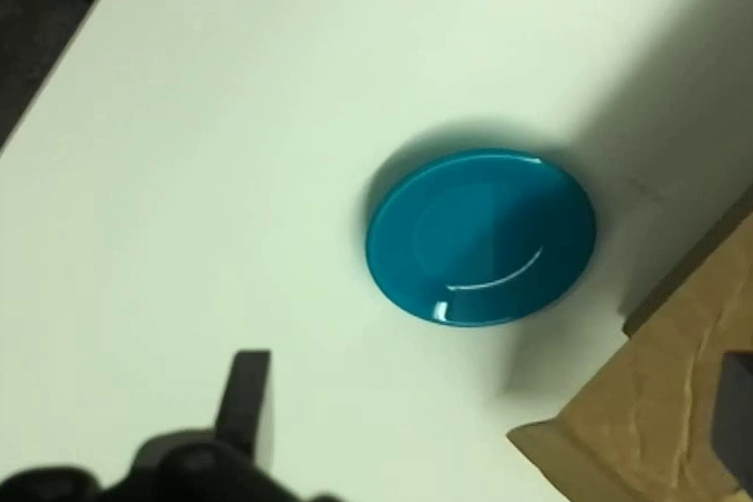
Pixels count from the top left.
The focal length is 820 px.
### Can the hand, opened 40 mm, get around the teal dish? (yes/no)
No

### How far off is the teal dish from whoever took this picture? Answer in millimetres. Tell me briefly.
About 369 mm from the camera.

